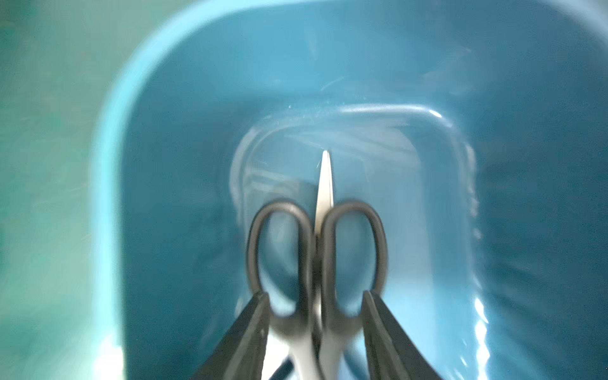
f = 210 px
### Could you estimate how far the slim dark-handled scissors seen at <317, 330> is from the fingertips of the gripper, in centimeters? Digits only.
2.1

